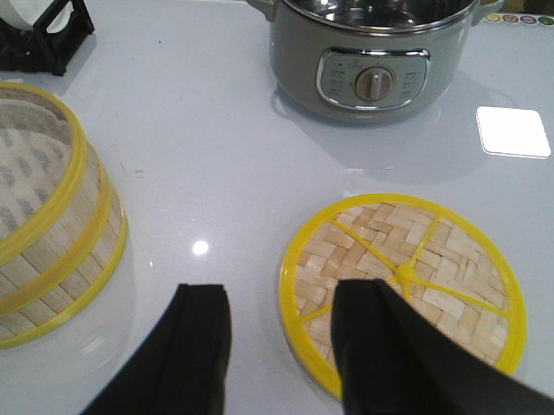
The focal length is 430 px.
In this image, the depth of the spot at pixel (273,152) is roughly 0.524 metres.
A straight line from the spot at pixel (217,249) to the spot at pixel (311,51) would be 0.239 metres long.
The spot at pixel (540,372) is at a depth of 0.369 metres.
Measured from the camera, the spot at pixel (217,249) is 0.442 metres away.
